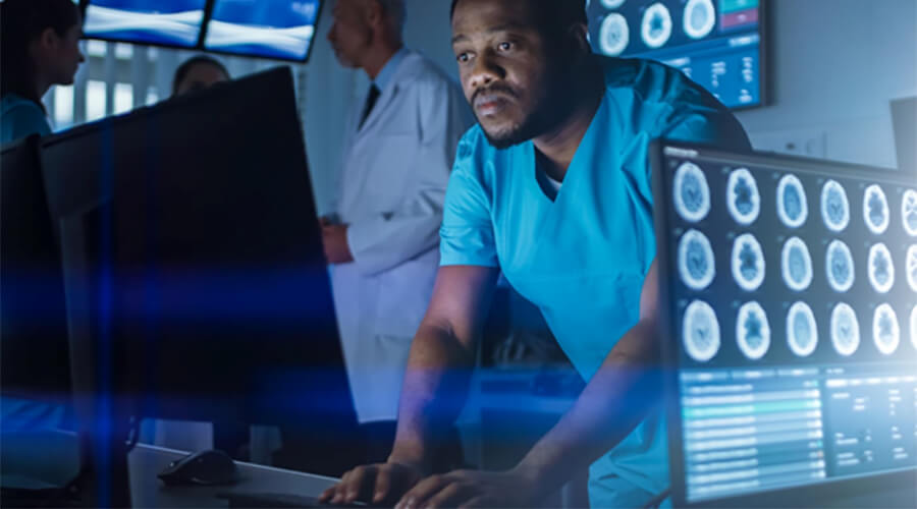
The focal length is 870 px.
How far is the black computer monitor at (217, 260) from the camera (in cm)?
73.6
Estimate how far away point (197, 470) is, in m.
1.033
